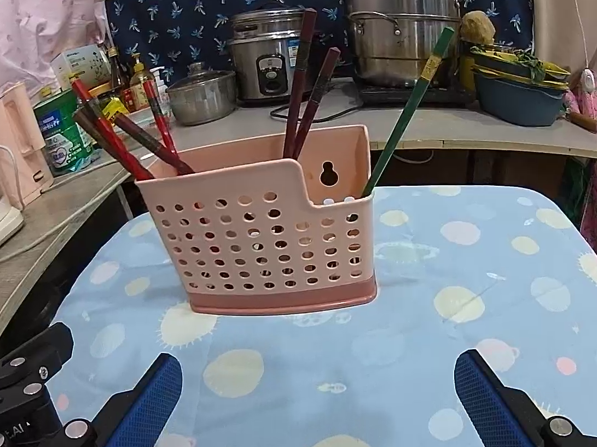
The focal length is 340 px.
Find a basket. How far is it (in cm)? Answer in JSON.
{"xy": [251, 239], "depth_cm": 26.1}
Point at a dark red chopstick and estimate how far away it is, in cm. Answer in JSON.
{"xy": [309, 17], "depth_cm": 15.4}
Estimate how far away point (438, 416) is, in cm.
21.1
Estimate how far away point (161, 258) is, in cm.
39.9
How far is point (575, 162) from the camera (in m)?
0.643
